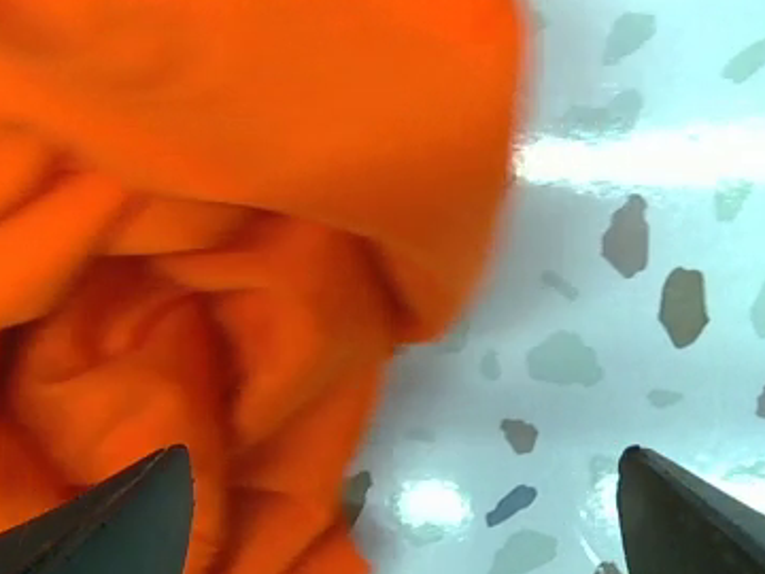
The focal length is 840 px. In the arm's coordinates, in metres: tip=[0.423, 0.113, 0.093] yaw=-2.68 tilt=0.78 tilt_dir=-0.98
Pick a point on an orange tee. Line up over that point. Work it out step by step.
Orange tee: pixel (177, 264)
Where the gripper would land: (442, 404)
Error right in the picture ≈ -0.055 m
Error up in the picture ≈ 0.037 m
Picture right, in the arm's axes = (cos(yaw), sin(yaw)) = (cos(-2.68), sin(-2.68)) = (-0.895, -0.445)
Picture up, in the arm's axes = (-sin(yaw), cos(yaw)) = (0.445, -0.895)
Move = error right × picture right + error up × picture up = -0.055 × (-0.895, -0.445) + 0.037 × (0.445, -0.895) = (0.066, -0.009) m
Goal = tip + move = (0.423, 0.113) + (0.066, -0.009) = (0.489, 0.104) m
Distance to move = √(0.066² + (-0.009)²) = 0.067 m
Lined up already (within 0.02 m)? 0.067 ≥ 0.02, so no
